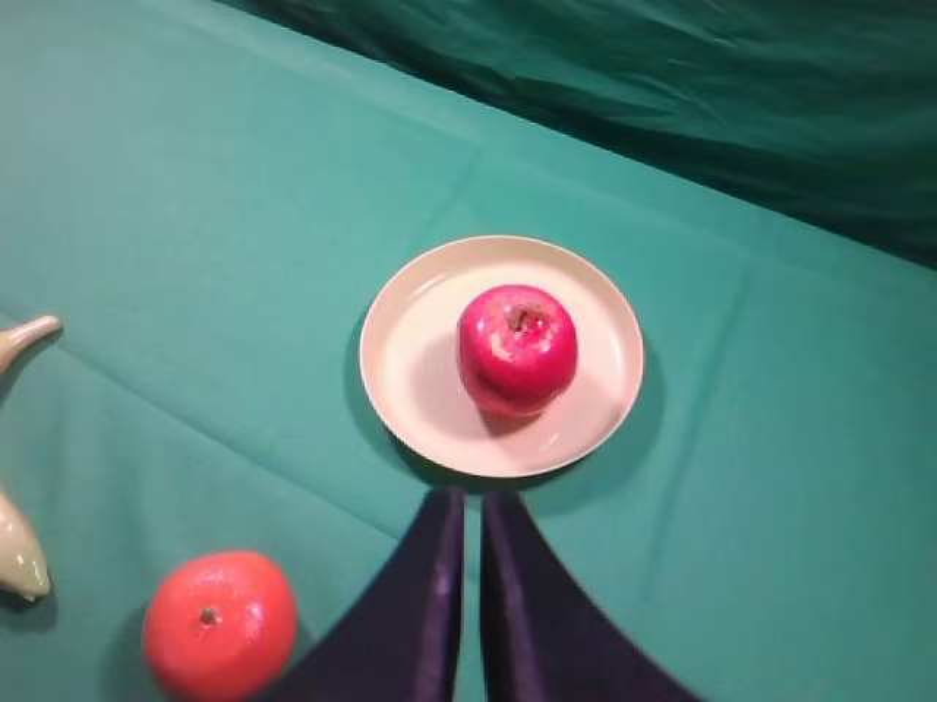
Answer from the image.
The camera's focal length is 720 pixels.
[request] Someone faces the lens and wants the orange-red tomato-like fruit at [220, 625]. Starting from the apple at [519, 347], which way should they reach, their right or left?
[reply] Right.
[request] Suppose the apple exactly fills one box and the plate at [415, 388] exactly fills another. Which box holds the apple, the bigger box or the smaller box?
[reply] The smaller box.
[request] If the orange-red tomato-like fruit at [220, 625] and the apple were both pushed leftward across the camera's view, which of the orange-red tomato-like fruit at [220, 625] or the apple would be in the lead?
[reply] The orange-red tomato-like fruit.
